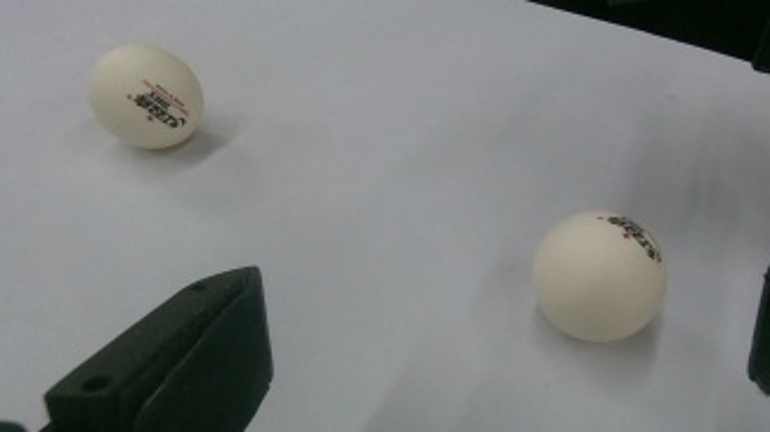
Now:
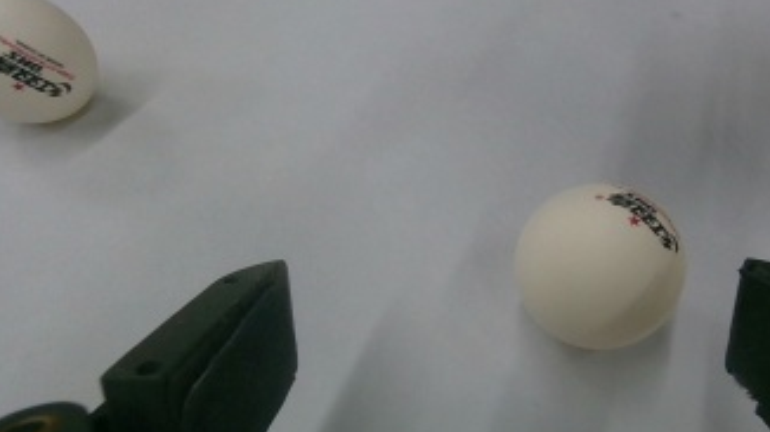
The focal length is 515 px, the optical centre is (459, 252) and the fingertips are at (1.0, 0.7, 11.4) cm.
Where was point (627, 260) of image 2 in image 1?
[620, 267]
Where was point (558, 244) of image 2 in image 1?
[568, 252]
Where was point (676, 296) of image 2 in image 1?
[660, 298]
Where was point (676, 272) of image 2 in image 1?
[659, 278]
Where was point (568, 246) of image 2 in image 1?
[575, 253]
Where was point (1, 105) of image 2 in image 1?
[132, 131]
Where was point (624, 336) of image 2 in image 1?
[618, 330]
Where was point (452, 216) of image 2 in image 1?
[480, 240]
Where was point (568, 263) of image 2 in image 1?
[575, 266]
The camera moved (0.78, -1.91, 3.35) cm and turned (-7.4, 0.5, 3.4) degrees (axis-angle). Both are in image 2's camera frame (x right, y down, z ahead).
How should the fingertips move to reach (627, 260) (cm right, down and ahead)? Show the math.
In image 1: (620, 267)
Lens distortion: small
With the camera's turn undone = (620, 267) rotated by (7.4, -0.5, -3.4) degrees = (615, 191)
Shift in y = 191 - 260 = -69 px
Pixels from centre = 191 - 252 = -61 px
Depth = (focal length * move down - pixels from centre * move ahead) / shift = (515 * (-1.91) - (-61) * 3.35) / (-69) = (-983.65 - (-204.35)) / (-69) = -779.3 / (-69) = 11.3 cm
Right of the camera = (x - centre x) * depth / focal length = (627 - 459) * 11.3 / 515 = 3.7 cm
Down from the camera = (y - centre y) * depth / focal length = (260 - 252) * 11.3 / 515 = 0.2 cm
Offset = (right, down, depth) - fingertips = (3.7, 0.2, 11.3) - (1.0, 0.7, 11.4) = (2.7, -0.5, -0.1) cm
Between the fingers? maybe
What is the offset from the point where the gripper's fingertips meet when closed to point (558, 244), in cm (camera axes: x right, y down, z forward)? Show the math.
In image 1: (568, 252)
Lens distortion: small
With the camera's turn undone = (568, 252) rotated by (7.4, -0.5, -3.4) degrees = (562, 179)
Shift in y = 179 - 244 = -65 px
Pixels from centre = 179 - 252 = -73 px
Depth = (focal length * move down - pixels from centre * move ahead) / shift = (515 * (-1.91) - (-73) * 3.35) / (-65) = (-983.65 - (-244.55)) / (-65) = -739.1 / (-65) = 11.4 cm
Right of the camera = (x - centre x) * depth / focal length = (558 - 459) * 11.4 / 515 = 2.2 cm
Down from the camera = (y - centre y) * depth / focal length = (244 - 252) * 11.4 / 515 = -0.2 cm
Offset = (right, down, depth) - fingertips = (2.2, -0.2, 11.4) - (1.0, 0.7, 11.4) = (1.2, -0.9, 0.0) cm
Between the fingers? yes
